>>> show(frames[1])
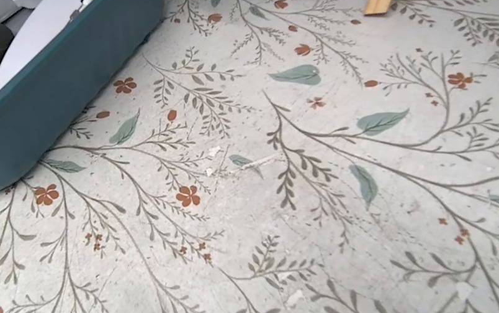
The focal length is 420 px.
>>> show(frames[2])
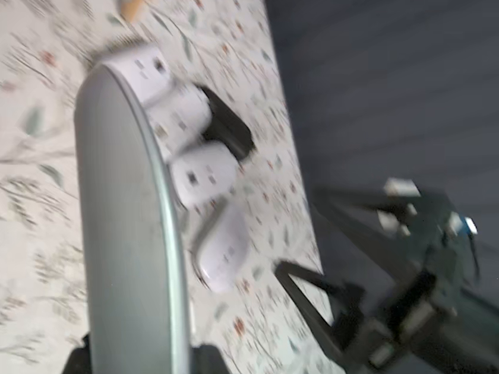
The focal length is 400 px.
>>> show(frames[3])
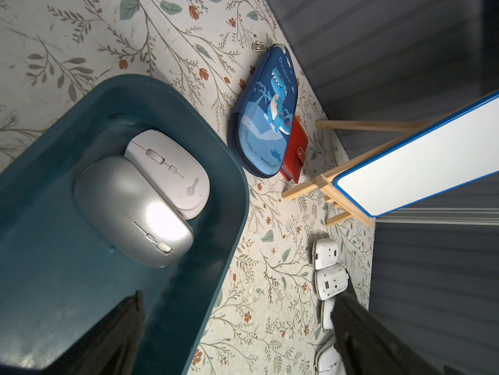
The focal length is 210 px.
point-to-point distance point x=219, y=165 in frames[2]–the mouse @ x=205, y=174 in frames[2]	3.0 cm
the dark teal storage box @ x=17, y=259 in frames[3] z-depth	13.7 cm
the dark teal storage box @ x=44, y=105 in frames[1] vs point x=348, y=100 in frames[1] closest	The dark teal storage box @ x=44, y=105 in frames[1]
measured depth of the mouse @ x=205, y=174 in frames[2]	43.4 cm
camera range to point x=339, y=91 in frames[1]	28.9 cm
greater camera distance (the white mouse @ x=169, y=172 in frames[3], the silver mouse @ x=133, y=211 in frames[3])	The white mouse
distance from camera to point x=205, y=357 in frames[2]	9.2 cm
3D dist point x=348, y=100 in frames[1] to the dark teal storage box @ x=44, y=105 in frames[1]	18.8 cm
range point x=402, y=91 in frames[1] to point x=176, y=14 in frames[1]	18.2 cm
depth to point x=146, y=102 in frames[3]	17.7 cm
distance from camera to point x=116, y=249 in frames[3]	18.3 cm
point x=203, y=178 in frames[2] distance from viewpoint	43.1 cm
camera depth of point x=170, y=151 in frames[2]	39.7 cm
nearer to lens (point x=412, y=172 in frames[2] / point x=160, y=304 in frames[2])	Point x=160, y=304 in frames[2]
